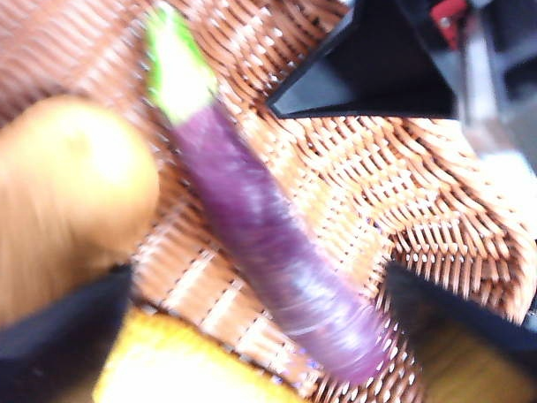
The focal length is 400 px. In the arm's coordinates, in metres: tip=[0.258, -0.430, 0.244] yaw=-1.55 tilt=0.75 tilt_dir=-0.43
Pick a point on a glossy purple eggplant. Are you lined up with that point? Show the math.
Glossy purple eggplant: at (272, 245)
Where the gripper would land if it went straight down: (225, 282)
Offset right in the picture ≈ 0.022 m
Offset up in the picture ≈ 0.017 m
Picture right, in the arm's axes = (cos(yaw), sin(yaw)) = (cos(-1.55), sin(-1.55)) = (0.021, -1.000)
Picture up, in the arm's axes = (-sin(yaw), cos(yaw)) = (1.000, 0.021)
Move = offset right × picture right + offset up × picture up = 0.022 × (0.021, -1.000) + 0.017 × (1.000, 0.021) = (0.017, -0.022) m
Goal = tip + move = (0.258, -0.430) + (0.017, -0.022) = (0.275, -0.452) m
Distance to move = √(0.017² + (-0.022)²) = 0.028 m
Lined up (within 0.02 m)? 0.028 ≥ 0.02, so no
